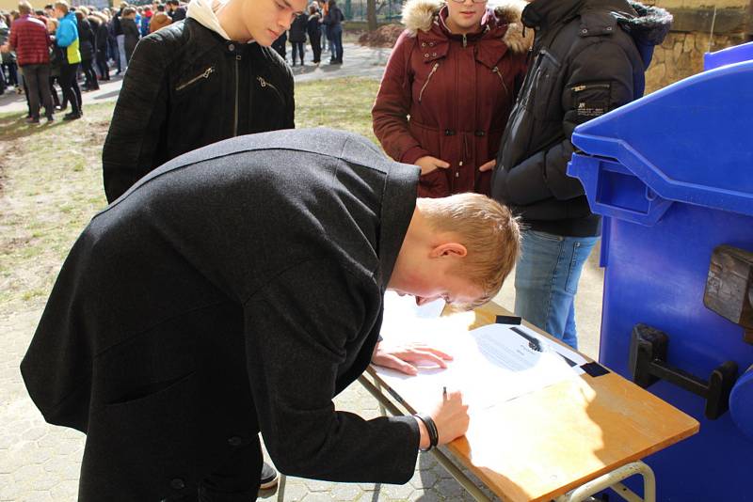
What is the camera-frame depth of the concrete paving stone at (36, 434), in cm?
273.6
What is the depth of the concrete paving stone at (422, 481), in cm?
241.2
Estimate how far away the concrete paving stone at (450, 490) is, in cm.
236.9
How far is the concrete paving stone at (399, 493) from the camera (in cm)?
235.4
